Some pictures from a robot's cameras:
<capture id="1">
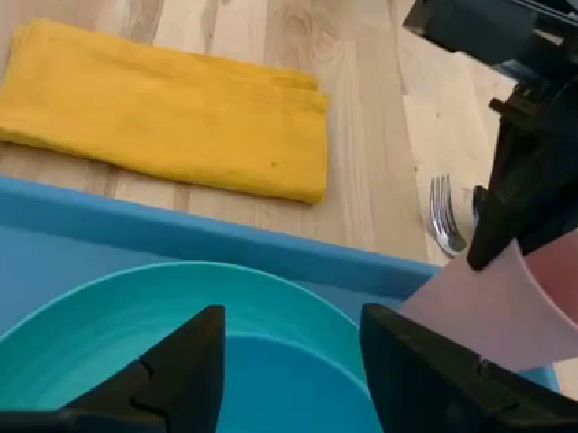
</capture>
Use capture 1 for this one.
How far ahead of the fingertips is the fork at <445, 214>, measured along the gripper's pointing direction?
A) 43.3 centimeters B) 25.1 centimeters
B)
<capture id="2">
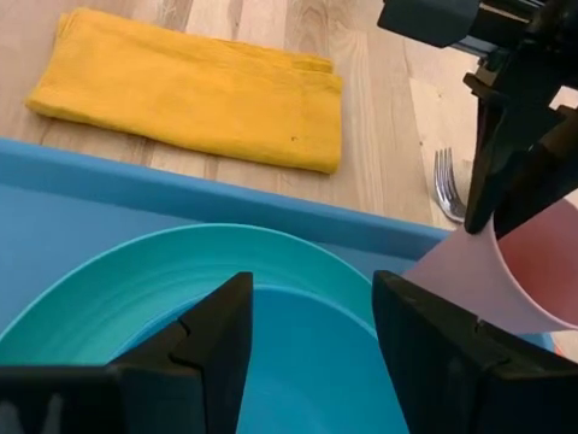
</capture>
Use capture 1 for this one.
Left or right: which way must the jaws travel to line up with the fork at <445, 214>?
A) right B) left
A)
